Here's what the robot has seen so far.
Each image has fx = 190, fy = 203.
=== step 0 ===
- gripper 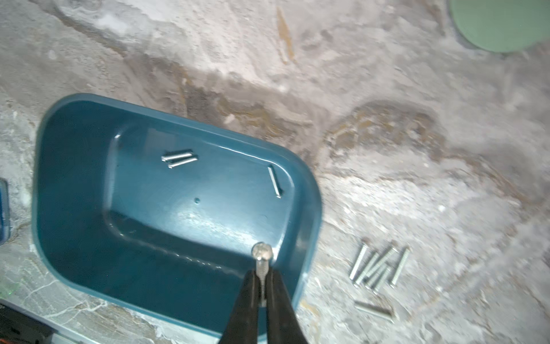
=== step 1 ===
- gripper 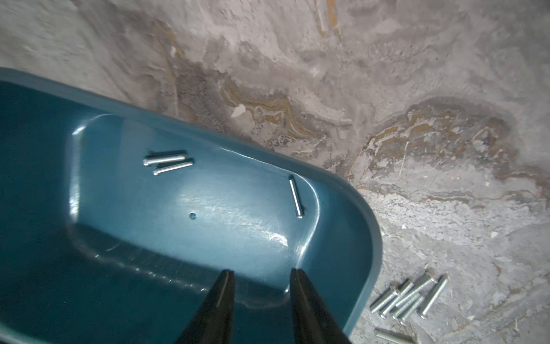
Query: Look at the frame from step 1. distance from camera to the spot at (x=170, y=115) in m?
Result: 0.159 m
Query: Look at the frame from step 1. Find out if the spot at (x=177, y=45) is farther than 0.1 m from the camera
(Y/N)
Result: Y
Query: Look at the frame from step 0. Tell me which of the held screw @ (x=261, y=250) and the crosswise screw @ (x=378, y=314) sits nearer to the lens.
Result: The held screw
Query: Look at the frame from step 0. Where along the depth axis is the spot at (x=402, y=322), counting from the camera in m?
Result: 0.221 m
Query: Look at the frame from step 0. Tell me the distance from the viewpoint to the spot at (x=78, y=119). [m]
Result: 0.168 m
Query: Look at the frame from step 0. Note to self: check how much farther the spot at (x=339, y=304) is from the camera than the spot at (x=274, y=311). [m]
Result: 0.157 m
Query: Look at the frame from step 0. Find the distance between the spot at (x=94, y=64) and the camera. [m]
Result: 0.216 m
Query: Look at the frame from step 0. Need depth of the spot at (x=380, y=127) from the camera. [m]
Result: 0.197 m
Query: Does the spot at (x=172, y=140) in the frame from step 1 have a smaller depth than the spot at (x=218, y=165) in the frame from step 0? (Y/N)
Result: Y
